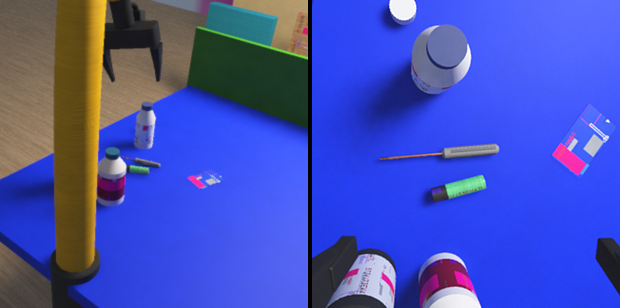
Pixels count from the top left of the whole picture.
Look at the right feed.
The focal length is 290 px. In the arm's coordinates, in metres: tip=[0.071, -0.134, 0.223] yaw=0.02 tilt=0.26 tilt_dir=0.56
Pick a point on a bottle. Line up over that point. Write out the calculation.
Bottle: pixel (440, 58)
Spot straight below the gripper: (432, 163)
Offset right in the picture ≈ -0.003 m
Offset up in the picture ≈ 0.098 m
Picture right, in the arm's axes = (cos(yaw), sin(yaw)) = (cos(0.02), sin(0.02)) = (1.000, 0.020)
Picture up, in the arm's axes = (-sin(yaw), cos(yaw)) = (-0.020, 1.000)
Move = offset right * picture right + offset up * picture up = -0.003 * (1.000, 0.020) + 0.098 * (-0.020, 1.000) = (-0.005, 0.098) m
Target = tip + move = (0.071, -0.134) + (-0.005, 0.098) = (0.066, -0.036) m
Length of the move = sqrt((-0.005)^2 + 0.098^2) = 0.098 m
Lined up to begin with (within 0.02 m)? 0.098 >= 0.02, so no
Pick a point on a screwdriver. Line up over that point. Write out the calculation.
Screwdriver: pixel (457, 152)
Spot straight below the gripper: (432, 163)
Offset right in the picture ≈ 0.028 m
Offset up in the picture ≈ 0.014 m
Picture right, in the arm's axes = (cos(yaw), sin(yaw)) = (cos(0.02), sin(0.02)) = (1.000, 0.020)
Picture up, in the arm's axes = (-sin(yaw), cos(yaw)) = (-0.020, 1.000)
Move = offset right * picture right + offset up * picture up = 0.028 * (1.000, 0.020) + 0.014 * (-0.020, 1.000) = (0.028, 0.015) m
Target = tip + move = (0.071, -0.134) + (0.028, 0.015) = (0.099, -0.119) m
Length of the move = sqrt(0.028^2 + 0.015^2) = 0.032 m
Lined up to begin with (within 0.02 m)? 0.032 >= 0.02, so no
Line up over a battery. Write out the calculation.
Battery: pixel (458, 188)
Spot straight below the gripper: (432, 163)
Offset right in the picture ≈ 0.028 m
Offset up in the picture ≈ -0.029 m
Picture right, in the arm's axes = (cos(yaw), sin(yaw)) = (cos(0.02), sin(0.02)) = (1.000, 0.020)
Picture up, in the arm's axes = (-sin(yaw), cos(yaw)) = (-0.020, 1.000)
Move = offset right * picture right + offset up * picture up = 0.028 * (1.000, 0.020) + (-0.029) * (-0.020, 1.000) = (0.029, -0.028) m
Target = tip + move = (0.071, -0.134) + (0.029, -0.028) = (0.100, -0.162) m
Length of the move = sqrt(0.029^2 + (-0.028)^2) = 0.040 m
Lined up to begin with (within 0.02 m)? 0.040 >= 0.02, so no
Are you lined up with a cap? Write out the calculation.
Cap: pixel (403, 11)
Spot straight below the gripper: (432, 163)
Offset right in the picture ≈ -0.029 m
Offset up in the picture ≈ 0.167 m
Picture right, in the arm's axes = (cos(yaw), sin(yaw)) = (cos(0.02), sin(0.02)) = (1.000, 0.020)
Picture up, in the arm's axes = (-sin(yaw), cos(yaw)) = (-0.020, 1.000)
Move = offset right * picture right + offset up * picture up = -0.029 * (1.000, 0.020) + 0.167 * (-0.020, 1.000) = (-0.032, 0.166) m
Target = tip + move = (0.071, -0.134) + (-0.032, 0.166) = (0.039, 0.032) m
Length of the move = sqrt((-0.032)^2 + 0.166^2) = 0.169 m
Lined up (within 0.02 m)? 0.169 >= 0.02, so no
